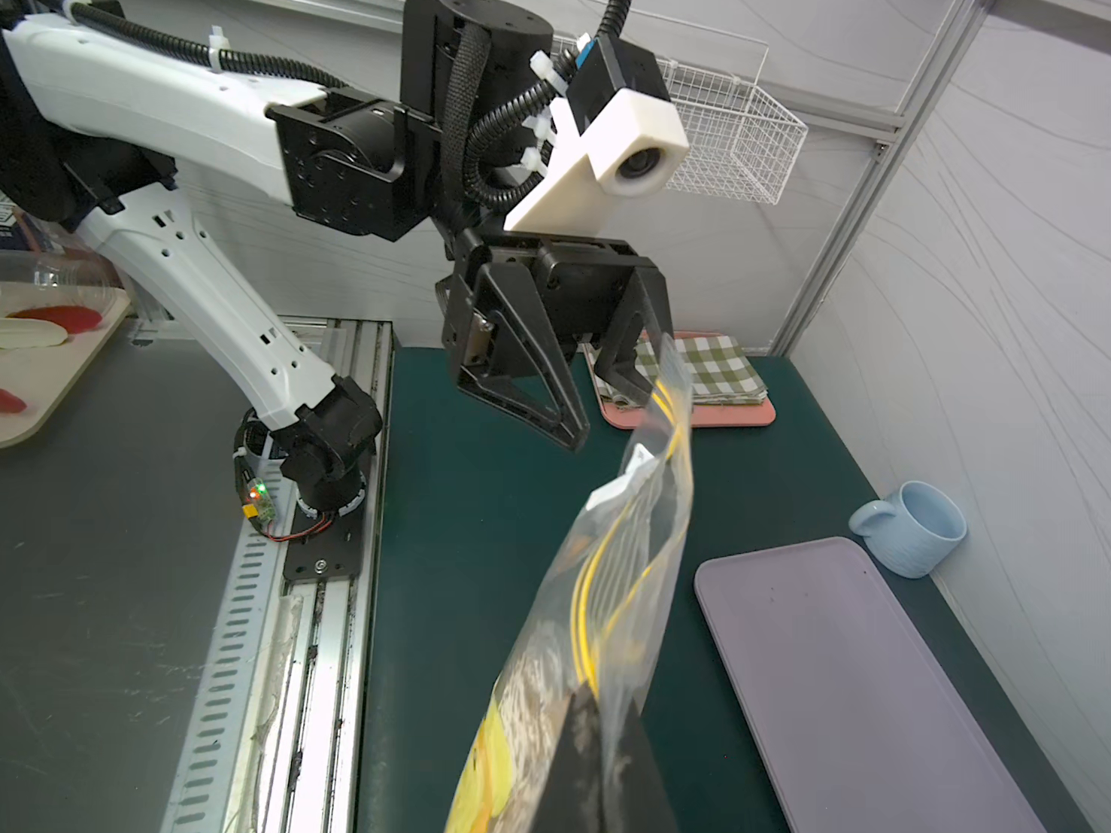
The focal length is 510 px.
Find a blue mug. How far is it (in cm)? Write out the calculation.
Location: (915, 527)
Edge pixels: (875, 557), (943, 493)
Span in the image = sqrt((943 - 875)^2 + (557 - 493)^2) = 93 px
Actual span ≈ 12.2 cm
Depth = focal length * actual span / span in the image = 510 * 12.2 / 93 = 66.9 cm
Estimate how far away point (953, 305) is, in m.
0.71
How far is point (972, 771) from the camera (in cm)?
55.4
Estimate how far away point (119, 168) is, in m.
0.35
